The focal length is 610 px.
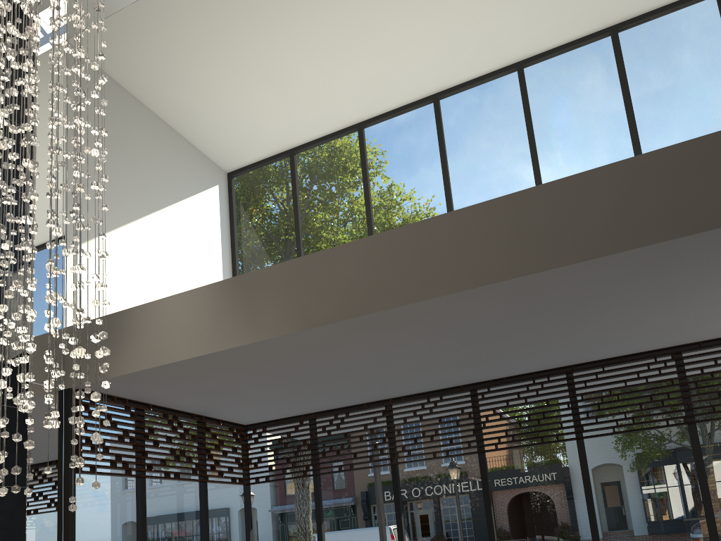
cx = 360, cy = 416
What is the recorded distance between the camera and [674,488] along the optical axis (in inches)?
194

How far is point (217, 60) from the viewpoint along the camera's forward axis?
5648mm

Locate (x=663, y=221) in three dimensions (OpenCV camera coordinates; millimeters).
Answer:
(1527, -981, 3059)

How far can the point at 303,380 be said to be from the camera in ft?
16.5

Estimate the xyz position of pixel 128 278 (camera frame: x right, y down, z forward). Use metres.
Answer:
(-2.11, -1.25, 5.51)

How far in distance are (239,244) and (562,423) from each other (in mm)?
4246

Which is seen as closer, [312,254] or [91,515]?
[312,254]

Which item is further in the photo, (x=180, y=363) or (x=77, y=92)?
(x=180, y=363)

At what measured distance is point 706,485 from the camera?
15.8ft

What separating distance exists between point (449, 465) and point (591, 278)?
2.65m

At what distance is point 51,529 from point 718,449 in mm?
5132

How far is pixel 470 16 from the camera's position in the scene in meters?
5.42

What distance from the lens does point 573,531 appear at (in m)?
5.20

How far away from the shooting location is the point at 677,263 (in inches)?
131

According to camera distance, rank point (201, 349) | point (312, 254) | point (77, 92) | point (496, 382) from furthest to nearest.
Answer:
point (496, 382)
point (201, 349)
point (312, 254)
point (77, 92)

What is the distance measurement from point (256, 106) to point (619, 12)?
3539 mm

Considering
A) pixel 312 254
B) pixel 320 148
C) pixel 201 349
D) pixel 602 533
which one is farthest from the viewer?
pixel 320 148

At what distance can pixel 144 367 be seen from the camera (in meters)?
4.36

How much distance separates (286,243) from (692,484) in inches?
187

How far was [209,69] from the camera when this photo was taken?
5.75 m

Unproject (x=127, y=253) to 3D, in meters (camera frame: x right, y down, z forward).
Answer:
(-2.13, -1.49, 5.56)

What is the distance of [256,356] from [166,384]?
0.97 m

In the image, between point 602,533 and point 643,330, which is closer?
point 643,330
